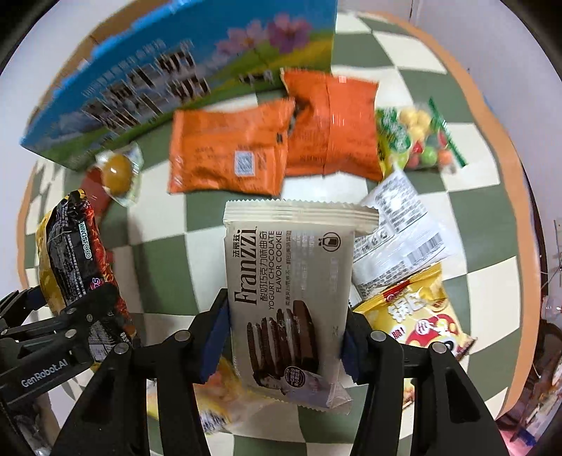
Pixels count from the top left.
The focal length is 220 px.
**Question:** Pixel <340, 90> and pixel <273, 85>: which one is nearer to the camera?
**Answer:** Pixel <340, 90>.

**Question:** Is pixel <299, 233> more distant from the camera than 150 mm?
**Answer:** Nope.

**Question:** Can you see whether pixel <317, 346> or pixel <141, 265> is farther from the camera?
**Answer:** Pixel <141, 265>.

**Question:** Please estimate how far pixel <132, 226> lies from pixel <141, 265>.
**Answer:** Around 41 mm.

